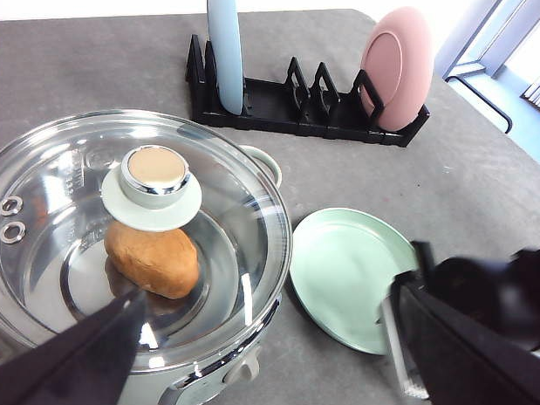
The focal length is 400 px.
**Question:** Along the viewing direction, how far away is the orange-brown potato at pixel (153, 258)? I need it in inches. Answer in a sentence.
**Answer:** In this image, the depth of the orange-brown potato at pixel (153, 258) is roughly 13.6 in.

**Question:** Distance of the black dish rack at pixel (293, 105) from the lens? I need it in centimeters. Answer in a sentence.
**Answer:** The distance between the lens and the black dish rack at pixel (293, 105) is 70.3 cm.

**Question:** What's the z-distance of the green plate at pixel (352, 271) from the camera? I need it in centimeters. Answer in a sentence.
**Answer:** The z-distance from the camera to the green plate at pixel (352, 271) is 53.0 cm.

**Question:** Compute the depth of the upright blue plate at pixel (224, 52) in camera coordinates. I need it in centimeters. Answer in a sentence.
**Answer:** In camera coordinates, the upright blue plate at pixel (224, 52) has a depth of 51.0 cm.

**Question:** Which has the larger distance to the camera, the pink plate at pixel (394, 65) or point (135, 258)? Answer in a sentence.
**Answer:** Between the pink plate at pixel (394, 65) and point (135, 258), the more distant from the lens is the pink plate at pixel (394, 65).

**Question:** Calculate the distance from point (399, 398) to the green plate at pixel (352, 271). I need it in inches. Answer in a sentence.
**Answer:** The distance from point (399, 398) to the green plate at pixel (352, 271) is 6.2 in.

